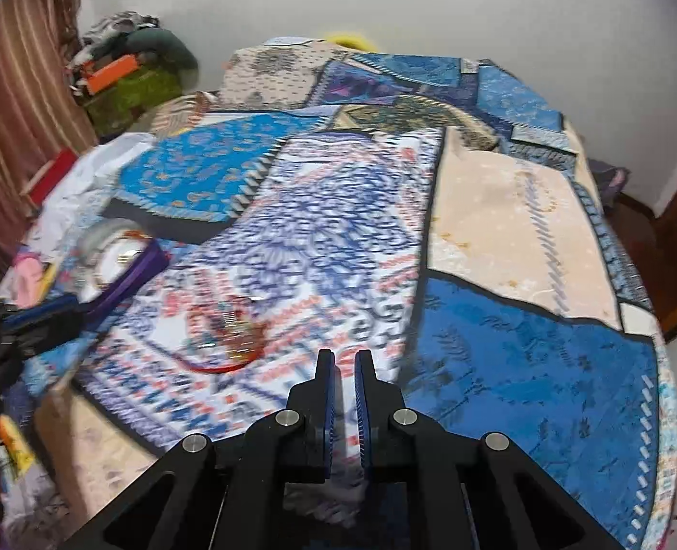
[INFO] distance camera to pixel (485, 222) (mm): 200
[INFO] distance camera to pixel (212, 494) (mm): 55
[INFO] distance camera to pixel (199, 63) (mm): 1237
[INFO] distance camera to pixel (582, 236) (mm): 197
[INFO] distance camera to pixel (573, 227) (mm): 204
